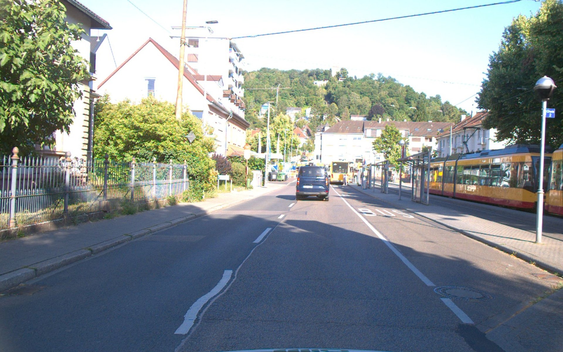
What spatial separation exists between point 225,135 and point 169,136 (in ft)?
97.8

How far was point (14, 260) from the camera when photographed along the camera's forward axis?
771 centimetres

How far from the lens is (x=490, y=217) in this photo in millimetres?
20011

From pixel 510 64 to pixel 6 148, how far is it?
32.6m

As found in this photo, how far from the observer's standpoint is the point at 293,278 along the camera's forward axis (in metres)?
7.15

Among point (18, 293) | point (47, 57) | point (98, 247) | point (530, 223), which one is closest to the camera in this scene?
point (18, 293)

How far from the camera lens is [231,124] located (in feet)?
180

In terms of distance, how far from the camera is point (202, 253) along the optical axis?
9.23 meters

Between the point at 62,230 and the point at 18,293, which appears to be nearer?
the point at 18,293

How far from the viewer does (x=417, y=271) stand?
7826 mm

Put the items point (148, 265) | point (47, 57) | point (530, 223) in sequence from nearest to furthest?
point (148, 265) < point (47, 57) < point (530, 223)

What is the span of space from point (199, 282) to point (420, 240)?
22.3 ft

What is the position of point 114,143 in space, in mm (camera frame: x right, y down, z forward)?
(-8578, -1433, 23720)

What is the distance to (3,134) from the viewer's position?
29.5 ft

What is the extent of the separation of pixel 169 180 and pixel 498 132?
28.4 metres

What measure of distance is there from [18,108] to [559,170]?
2081cm

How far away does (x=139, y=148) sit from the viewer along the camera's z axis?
74.9ft

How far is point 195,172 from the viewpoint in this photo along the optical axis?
22.0m

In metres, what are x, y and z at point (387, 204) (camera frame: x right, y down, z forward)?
(5.89, 1.72, 27.64)

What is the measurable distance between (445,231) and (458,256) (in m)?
4.62

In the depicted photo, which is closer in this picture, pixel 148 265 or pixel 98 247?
pixel 148 265

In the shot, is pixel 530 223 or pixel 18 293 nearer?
pixel 18 293

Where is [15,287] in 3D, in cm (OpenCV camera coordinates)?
(-383, 154, 669)
